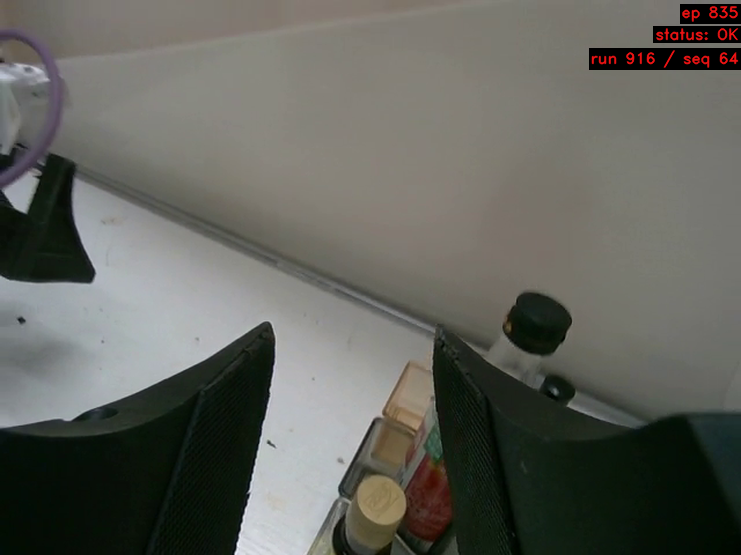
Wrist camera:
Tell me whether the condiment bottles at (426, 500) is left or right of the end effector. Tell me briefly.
Relative to the gripper, the condiment bottles at (426, 500) is on the right.
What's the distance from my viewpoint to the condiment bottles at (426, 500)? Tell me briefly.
Along the camera's viewing axis, the condiment bottles at (426, 500) is 12.2 inches out.
